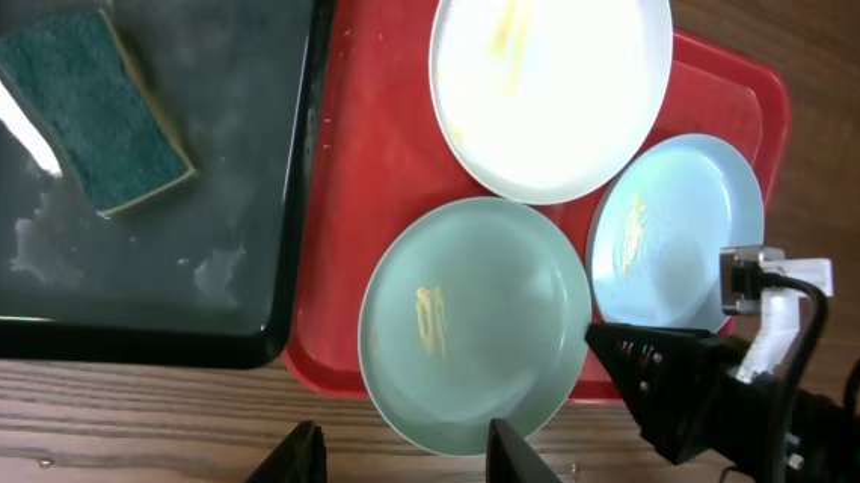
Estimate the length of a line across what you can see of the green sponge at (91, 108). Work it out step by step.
Actual size ≈ 5.1 cm
Edges: (51, 132), (140, 81)
Apparent size = √((140 - 51)² + (132 - 81)²) = 103 px
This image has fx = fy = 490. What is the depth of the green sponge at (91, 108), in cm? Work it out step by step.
Distance from the camera = focal length × actual size / apparent size = 490 × 5.1 / 103 = 24.3 cm
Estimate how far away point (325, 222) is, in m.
0.323
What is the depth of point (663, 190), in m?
0.404
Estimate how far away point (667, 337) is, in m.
0.312
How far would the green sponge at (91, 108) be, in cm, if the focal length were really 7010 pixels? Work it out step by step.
Distance from the camera = focal length × actual size / apparent size = 7010 × 5.1 / 103 = 347.1 cm
